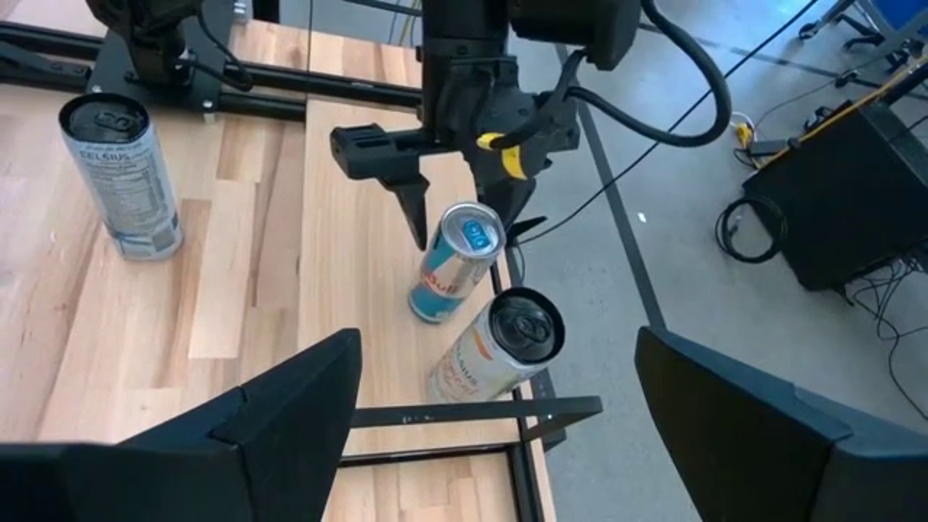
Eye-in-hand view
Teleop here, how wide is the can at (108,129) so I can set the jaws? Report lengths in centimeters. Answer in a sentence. I'd estimate 5.9 centimeters.
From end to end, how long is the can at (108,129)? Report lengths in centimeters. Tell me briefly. Approximately 15.6 centimeters.
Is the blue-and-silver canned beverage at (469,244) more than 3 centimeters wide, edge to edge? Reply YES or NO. YES
